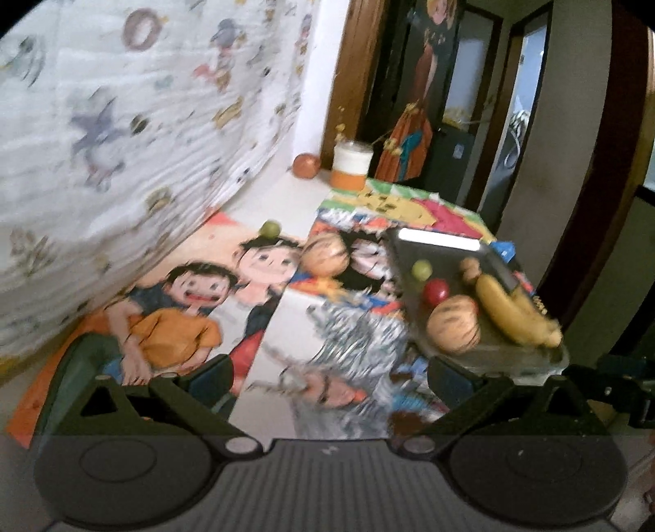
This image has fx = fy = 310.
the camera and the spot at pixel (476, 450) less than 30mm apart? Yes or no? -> No.
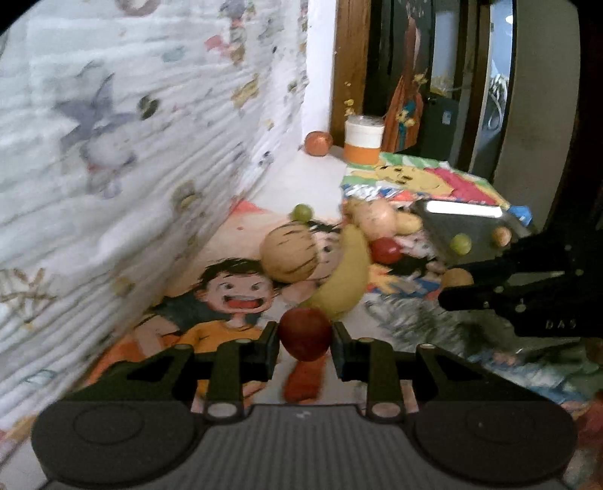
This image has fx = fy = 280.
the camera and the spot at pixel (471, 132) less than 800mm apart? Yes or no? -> No.
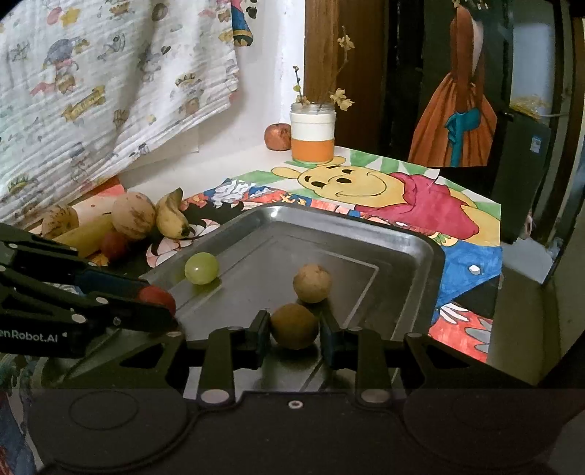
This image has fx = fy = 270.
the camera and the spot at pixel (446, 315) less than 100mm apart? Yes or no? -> No.
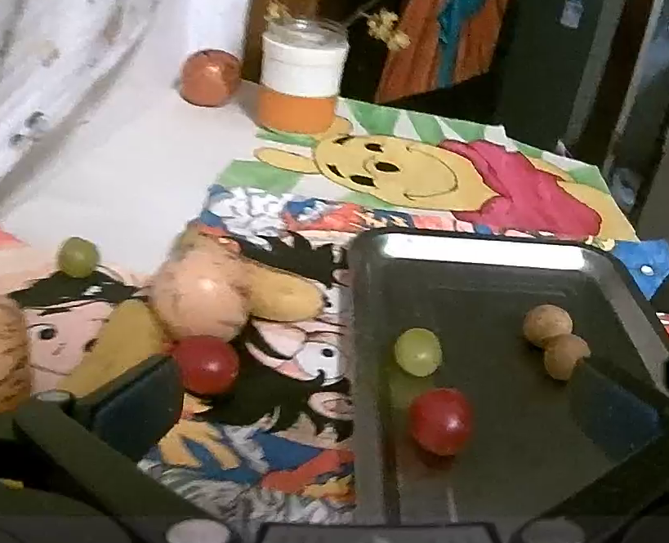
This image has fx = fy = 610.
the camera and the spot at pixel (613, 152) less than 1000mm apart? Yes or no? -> No.
